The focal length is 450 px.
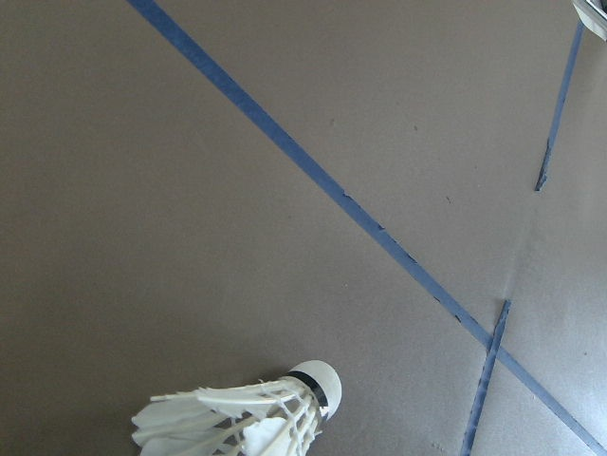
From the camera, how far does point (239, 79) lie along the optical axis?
223 mm

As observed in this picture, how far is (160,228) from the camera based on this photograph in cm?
19.1

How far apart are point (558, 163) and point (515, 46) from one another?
11.7 centimetres

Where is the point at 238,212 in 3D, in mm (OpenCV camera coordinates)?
(-31, -11, 214)

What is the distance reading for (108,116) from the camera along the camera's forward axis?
0.18 meters

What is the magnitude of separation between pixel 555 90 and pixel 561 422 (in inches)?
12.12

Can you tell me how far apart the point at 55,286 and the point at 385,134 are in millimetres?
204

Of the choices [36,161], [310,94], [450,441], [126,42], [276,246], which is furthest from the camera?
[450,441]

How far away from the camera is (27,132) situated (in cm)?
16.6

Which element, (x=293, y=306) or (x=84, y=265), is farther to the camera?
(x=293, y=306)

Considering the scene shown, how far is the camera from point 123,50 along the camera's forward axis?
19.1 cm

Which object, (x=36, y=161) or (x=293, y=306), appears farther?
(x=293, y=306)

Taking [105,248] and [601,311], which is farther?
[601,311]

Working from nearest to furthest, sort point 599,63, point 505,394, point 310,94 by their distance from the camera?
point 310,94 < point 505,394 < point 599,63

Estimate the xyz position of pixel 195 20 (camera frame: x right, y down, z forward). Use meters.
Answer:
(-0.051, -0.103, 0.213)

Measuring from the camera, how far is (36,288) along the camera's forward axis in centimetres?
16.1

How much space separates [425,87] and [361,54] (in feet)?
0.20

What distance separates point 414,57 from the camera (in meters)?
0.31

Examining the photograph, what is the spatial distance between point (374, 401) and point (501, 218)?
7.42 inches

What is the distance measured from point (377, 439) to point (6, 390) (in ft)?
0.60

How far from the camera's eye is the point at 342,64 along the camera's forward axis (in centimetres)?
26.8

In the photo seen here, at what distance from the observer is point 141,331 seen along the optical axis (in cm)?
18.1

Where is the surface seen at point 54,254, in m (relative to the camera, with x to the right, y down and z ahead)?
(-0.092, 0.007, 0.166)
